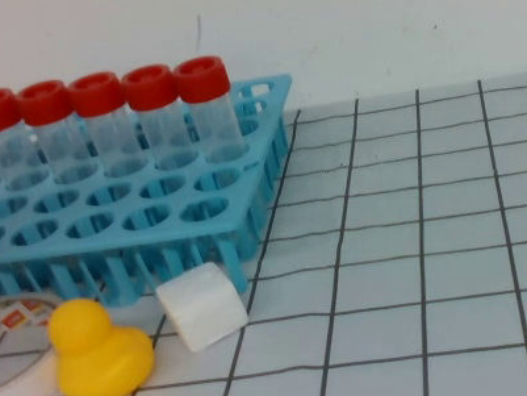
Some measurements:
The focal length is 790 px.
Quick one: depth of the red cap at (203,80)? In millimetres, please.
375 mm
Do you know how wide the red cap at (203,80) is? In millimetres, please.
23 mm
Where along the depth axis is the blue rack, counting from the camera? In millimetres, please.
354 mm
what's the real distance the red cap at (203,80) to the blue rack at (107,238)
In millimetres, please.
86 mm
